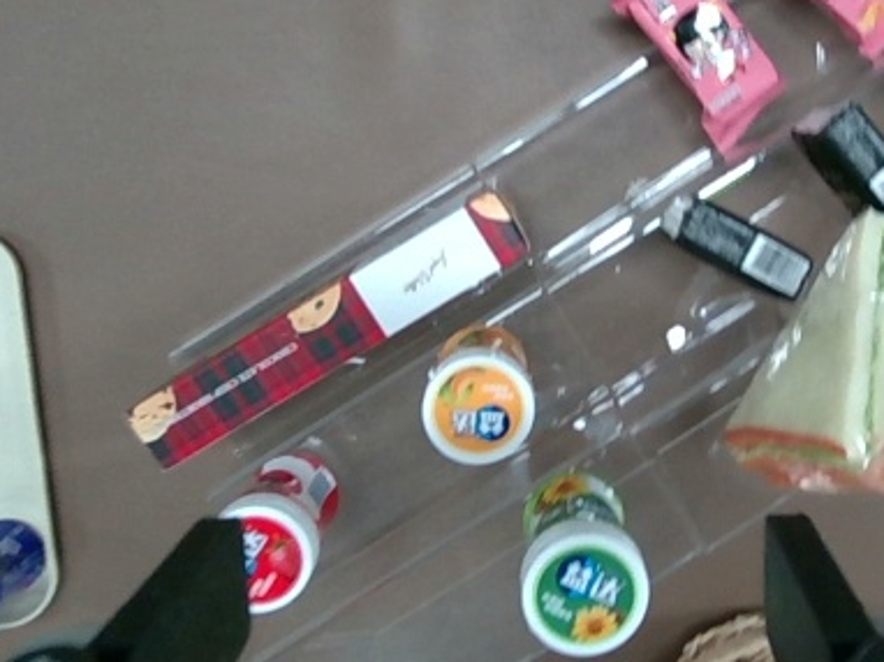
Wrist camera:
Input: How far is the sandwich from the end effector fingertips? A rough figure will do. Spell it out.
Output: Twenty-six centimetres.
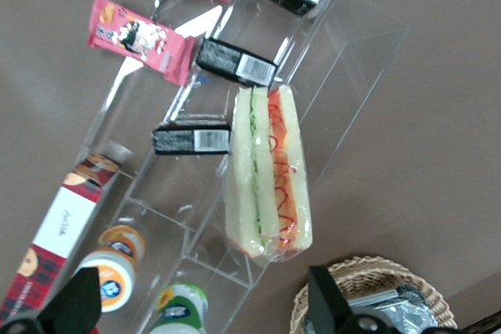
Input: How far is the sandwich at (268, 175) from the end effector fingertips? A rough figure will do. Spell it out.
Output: Twelve centimetres.
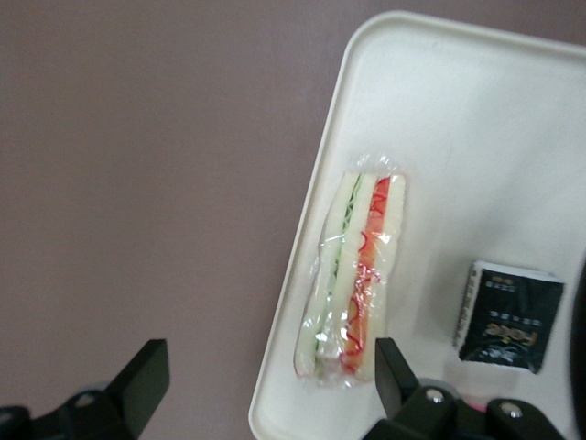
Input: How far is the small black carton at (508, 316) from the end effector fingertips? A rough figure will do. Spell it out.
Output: Eighteen centimetres.
